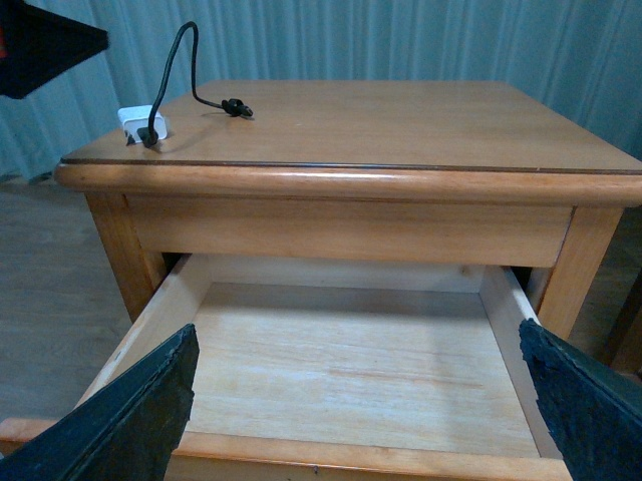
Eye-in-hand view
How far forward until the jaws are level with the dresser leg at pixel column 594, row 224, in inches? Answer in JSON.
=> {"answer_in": 8.5}
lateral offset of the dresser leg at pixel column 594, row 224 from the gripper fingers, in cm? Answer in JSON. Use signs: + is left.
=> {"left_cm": -21.6}
